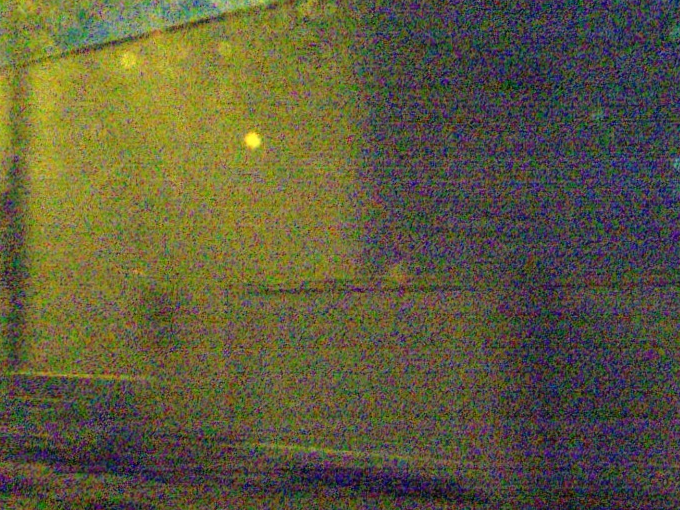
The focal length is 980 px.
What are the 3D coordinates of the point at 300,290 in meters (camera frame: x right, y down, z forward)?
(-0.39, 0.37, 10.80)

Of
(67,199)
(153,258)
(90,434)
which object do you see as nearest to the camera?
(90,434)

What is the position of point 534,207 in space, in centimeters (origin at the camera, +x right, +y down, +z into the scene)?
(257, -61, 1282)

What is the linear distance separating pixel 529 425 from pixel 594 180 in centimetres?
582

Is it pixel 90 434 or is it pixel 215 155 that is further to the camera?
pixel 215 155

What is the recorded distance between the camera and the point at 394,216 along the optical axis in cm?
1186

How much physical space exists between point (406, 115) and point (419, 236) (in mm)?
1412

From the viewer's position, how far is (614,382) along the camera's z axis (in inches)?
323

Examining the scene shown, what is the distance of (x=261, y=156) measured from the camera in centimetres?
1399

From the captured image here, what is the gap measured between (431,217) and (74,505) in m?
5.16

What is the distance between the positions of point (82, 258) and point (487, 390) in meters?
9.42

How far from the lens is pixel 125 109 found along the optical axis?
630 inches

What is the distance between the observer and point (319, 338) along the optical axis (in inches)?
416

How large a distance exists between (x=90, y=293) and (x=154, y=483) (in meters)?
6.53

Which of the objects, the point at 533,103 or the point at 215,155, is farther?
the point at 215,155

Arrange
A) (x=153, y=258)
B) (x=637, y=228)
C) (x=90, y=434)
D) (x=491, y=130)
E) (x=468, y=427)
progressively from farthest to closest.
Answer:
(x=153, y=258)
(x=637, y=228)
(x=491, y=130)
(x=90, y=434)
(x=468, y=427)

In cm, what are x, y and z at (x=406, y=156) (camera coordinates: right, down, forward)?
(83, -114, 1199)

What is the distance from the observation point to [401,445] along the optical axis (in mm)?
9719

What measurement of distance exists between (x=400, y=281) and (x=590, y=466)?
2.70 meters

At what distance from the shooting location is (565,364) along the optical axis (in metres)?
8.55

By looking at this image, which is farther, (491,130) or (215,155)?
(215,155)

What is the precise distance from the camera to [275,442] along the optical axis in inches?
427

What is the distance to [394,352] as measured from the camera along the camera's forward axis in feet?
32.4
